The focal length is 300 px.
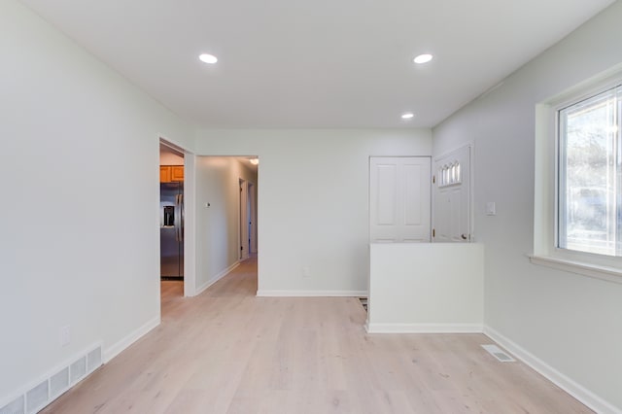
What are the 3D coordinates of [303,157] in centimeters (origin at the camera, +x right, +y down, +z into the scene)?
(-11, -73, 437)

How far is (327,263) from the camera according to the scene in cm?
436

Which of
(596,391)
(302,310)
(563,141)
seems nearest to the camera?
(596,391)

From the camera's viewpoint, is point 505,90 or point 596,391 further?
point 505,90

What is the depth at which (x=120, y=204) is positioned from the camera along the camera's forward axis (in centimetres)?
265

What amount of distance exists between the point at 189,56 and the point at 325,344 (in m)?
2.72

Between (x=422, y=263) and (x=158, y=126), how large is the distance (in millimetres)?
3232

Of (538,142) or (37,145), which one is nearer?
(37,145)

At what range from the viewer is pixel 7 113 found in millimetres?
1661

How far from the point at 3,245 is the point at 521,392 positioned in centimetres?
335

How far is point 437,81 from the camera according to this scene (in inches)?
108

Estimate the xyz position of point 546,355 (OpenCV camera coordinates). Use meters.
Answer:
(1.76, 1.10, 2.20)

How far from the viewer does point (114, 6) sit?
1718 mm

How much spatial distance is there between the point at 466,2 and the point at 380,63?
0.78 metres

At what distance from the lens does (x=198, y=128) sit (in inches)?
171

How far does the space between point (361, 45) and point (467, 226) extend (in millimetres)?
2296

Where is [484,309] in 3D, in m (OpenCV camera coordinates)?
(1.77, 1.05, 3.02)

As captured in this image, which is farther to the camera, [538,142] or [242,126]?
[242,126]

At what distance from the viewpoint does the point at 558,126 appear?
223cm

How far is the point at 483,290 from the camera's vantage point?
3029mm

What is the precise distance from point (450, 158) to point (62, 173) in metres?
3.90

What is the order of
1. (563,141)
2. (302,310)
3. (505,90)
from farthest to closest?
(302,310), (505,90), (563,141)

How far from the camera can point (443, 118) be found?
3.83 meters
